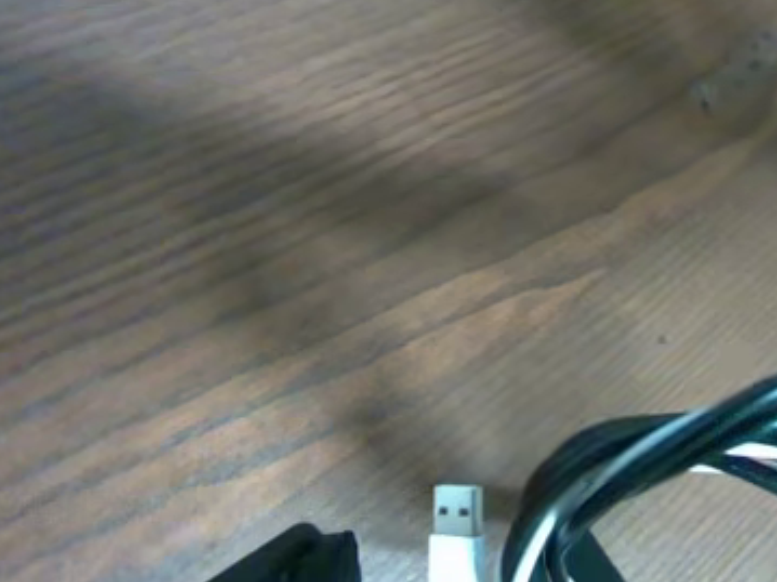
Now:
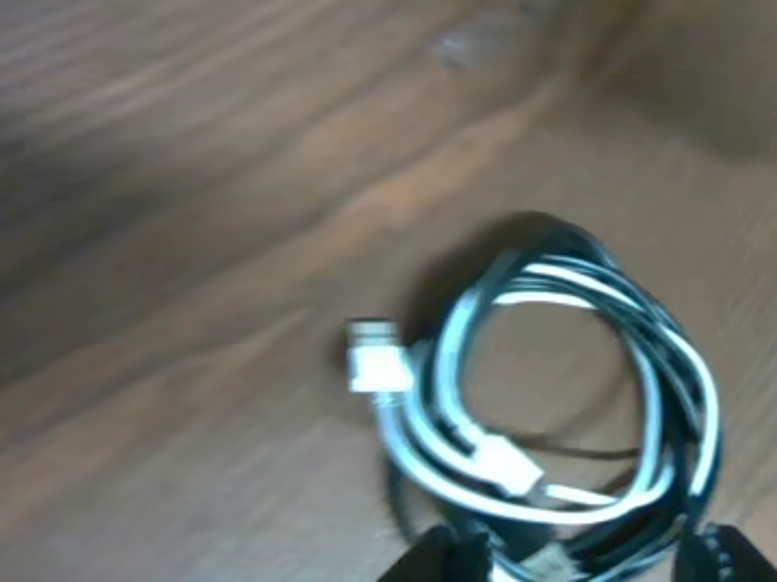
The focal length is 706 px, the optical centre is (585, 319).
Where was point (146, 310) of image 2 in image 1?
[507, 253]
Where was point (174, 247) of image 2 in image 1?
[525, 212]
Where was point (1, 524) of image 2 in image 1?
[421, 382]
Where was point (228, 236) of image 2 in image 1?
[558, 209]
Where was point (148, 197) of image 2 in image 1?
[512, 175]
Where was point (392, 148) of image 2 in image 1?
[662, 160]
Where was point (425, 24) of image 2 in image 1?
[686, 72]
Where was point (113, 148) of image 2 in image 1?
[493, 138]
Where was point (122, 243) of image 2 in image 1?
[496, 204]
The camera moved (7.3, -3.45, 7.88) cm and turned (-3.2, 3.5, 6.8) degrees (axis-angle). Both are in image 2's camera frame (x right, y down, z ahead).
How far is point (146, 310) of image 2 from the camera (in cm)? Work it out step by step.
In image 1: (507, 253)
Lens distortion: small
Without the rotation = (507, 253) rotated by (3.2, -3.5, -6.8) degrees = (453, 225)
Parallax in x = 453 - 146 = 307 px
Pixels from centre = 453 - 585 = -132 px
Depth = (focal length * move right - pixels from centre * move ahead) / parallax = (706 * 7.3 - (-132) * 7.88) / 307 = (5153.8 - (-1040.16)) / 307 = 6193.96 / 307 = 20.2 cm
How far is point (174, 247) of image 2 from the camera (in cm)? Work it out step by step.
In image 1: (525, 212)
Lens distortion: small
Without the rotation = (525, 212) rotated by (3.2, -3.5, -6.8) degrees = (466, 181)
Parallax in x = 466 - 174 = 292 px
Pixels from centre = 466 - 585 = -119 px
Depth = (focal length * move right - pixels from centre * move ahead) / parallax = (706 * 7.3 - (-119) * 7.88) / 292 = (5153.8 - (-937.72)) / 292 = 6091.52 / 292 = 20.9 cm
